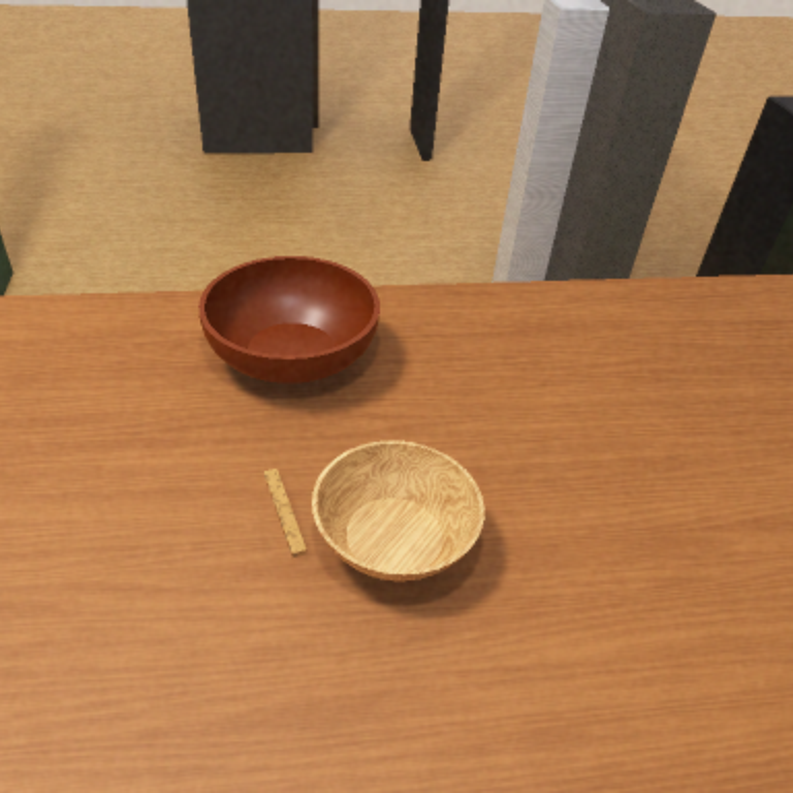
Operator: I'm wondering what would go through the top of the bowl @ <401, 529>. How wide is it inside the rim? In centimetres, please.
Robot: about 11 centimetres
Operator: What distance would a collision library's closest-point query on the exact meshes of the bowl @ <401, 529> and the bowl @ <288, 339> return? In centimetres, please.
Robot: about 9 centimetres
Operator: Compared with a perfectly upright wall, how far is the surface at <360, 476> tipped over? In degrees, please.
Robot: about 32 deg
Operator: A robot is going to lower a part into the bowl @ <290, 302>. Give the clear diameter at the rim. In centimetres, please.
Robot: about 14 centimetres
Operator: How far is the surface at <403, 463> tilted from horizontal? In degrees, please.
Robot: about 62 deg
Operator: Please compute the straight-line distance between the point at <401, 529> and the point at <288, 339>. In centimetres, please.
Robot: about 23 centimetres
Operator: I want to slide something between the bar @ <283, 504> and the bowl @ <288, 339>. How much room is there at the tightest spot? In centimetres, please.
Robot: about 8 centimetres
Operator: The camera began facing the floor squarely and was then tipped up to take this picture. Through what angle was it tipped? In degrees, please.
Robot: about 49 deg
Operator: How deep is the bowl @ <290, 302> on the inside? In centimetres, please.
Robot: about 5 centimetres
